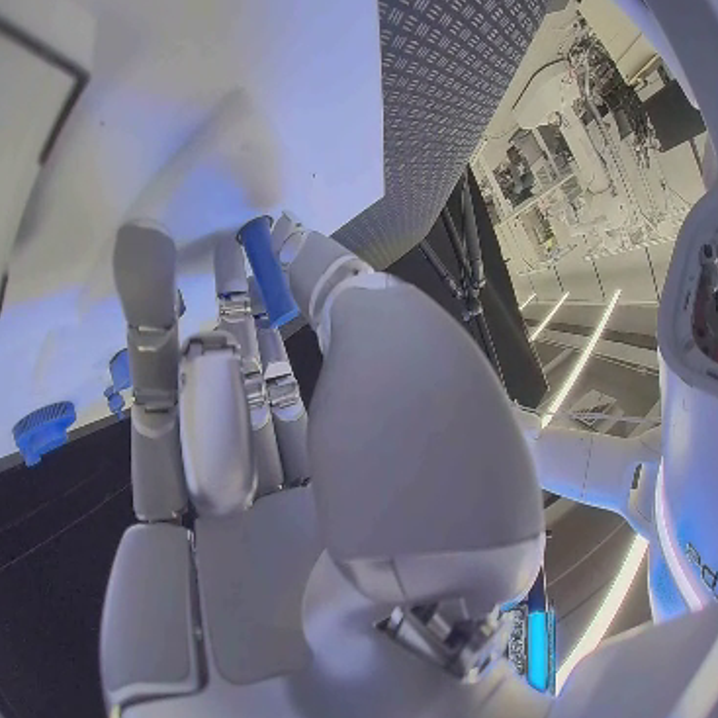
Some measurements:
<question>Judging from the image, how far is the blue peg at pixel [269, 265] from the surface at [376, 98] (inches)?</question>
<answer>3.3 inches</answer>
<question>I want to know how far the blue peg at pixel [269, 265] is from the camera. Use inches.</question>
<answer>4.6 inches</answer>
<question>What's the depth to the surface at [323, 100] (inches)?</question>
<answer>3.2 inches</answer>
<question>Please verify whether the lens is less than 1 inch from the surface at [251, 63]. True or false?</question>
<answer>false</answer>
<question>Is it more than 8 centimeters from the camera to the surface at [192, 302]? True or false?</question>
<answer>true</answer>
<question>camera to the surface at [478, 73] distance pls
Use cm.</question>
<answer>10.9 centimeters</answer>
